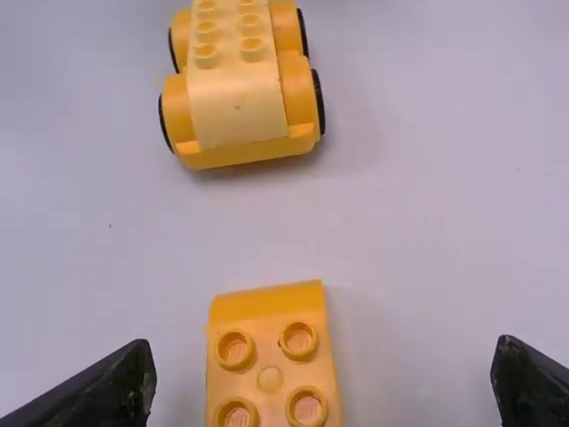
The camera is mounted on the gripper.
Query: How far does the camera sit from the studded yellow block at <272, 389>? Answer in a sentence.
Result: The studded yellow block at <272, 389> sits 0.091m from the camera.
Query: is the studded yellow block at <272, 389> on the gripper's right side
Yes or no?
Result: no
